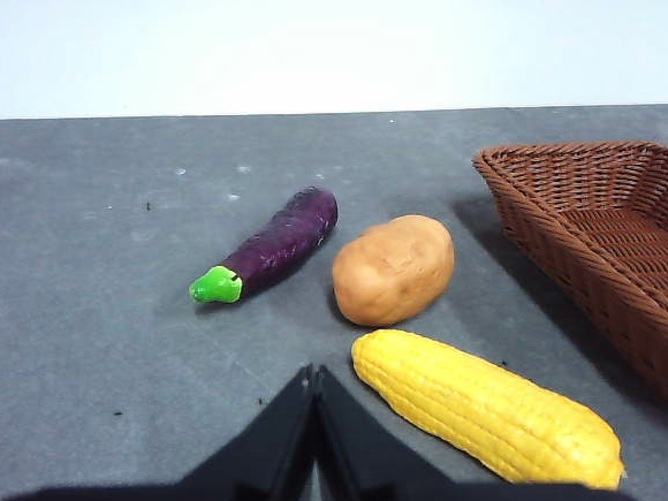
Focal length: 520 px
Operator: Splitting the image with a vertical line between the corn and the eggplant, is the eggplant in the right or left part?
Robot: left
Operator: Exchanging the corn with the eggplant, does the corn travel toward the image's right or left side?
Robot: left
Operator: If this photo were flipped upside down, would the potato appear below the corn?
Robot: yes
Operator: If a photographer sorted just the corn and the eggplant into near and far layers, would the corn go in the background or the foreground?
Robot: the foreground
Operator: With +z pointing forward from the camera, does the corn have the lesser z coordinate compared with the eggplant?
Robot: yes
